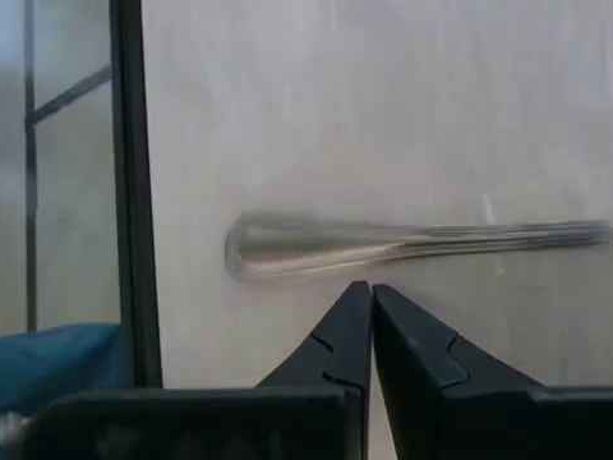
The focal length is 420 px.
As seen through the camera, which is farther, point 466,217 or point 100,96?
point 100,96

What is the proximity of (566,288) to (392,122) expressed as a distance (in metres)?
0.067

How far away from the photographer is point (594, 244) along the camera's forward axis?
93 millimetres

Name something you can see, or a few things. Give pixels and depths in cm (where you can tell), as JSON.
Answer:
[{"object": "black frame bar", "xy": [130, 192]}, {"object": "metal spoon", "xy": [446, 240], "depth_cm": 11.2}]

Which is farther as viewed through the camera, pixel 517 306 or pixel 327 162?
pixel 327 162

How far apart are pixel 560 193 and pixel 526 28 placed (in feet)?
0.151

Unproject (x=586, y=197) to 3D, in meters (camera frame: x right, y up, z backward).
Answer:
(0.068, 0.008, -0.095)

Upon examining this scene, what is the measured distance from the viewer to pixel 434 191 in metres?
0.116

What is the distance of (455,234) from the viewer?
0.365 ft

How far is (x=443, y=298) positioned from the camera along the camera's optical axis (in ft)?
0.363

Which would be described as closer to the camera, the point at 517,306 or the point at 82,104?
the point at 517,306

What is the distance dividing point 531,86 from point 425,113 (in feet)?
0.096

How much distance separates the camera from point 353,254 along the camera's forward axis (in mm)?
126

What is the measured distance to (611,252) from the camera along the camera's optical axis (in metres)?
0.091

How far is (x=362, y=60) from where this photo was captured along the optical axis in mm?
135

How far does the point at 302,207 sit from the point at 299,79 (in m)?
0.047

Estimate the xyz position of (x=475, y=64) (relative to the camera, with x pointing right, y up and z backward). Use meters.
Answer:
(0.048, 0.047, -0.113)

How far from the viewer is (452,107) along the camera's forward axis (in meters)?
0.116
